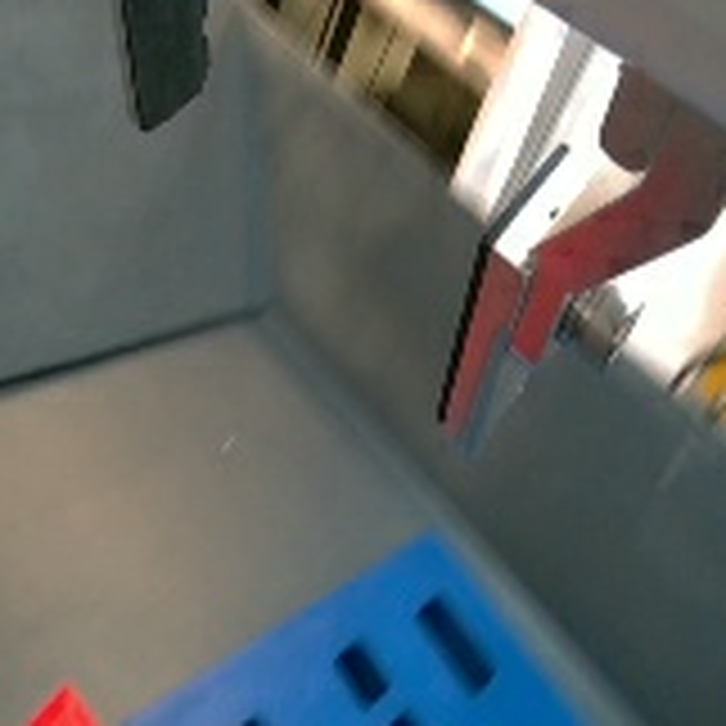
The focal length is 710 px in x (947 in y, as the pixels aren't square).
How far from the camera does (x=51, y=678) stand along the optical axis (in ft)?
0.990

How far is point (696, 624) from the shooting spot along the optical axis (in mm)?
487

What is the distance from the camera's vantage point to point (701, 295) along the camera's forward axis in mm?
547

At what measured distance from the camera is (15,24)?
0.417m

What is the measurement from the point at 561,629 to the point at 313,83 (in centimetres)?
37.2

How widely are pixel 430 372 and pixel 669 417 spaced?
163mm

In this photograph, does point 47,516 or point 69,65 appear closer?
point 47,516

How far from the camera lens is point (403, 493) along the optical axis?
0.536m

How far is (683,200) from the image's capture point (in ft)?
0.329

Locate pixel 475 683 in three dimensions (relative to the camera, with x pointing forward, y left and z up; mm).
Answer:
(389, -60, -130)

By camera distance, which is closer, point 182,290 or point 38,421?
point 38,421

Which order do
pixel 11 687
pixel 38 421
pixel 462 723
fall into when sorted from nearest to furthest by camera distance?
pixel 11 687 < pixel 462 723 < pixel 38 421

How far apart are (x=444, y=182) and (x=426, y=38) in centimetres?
161.2

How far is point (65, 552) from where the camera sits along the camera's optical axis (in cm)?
34.6

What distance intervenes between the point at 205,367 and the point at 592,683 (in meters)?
0.318

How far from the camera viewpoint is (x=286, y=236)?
0.598 meters

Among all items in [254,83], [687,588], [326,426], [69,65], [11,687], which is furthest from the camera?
[254,83]

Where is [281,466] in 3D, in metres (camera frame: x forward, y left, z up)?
(0.483, 0.057, -0.054)

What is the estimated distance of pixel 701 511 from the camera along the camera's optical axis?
1.592 feet

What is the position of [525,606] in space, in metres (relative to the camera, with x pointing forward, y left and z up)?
(0.524, -0.115, -0.131)

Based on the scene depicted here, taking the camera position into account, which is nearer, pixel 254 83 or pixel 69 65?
pixel 69 65

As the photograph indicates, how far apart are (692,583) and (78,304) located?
42.3cm

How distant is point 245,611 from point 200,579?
28 millimetres
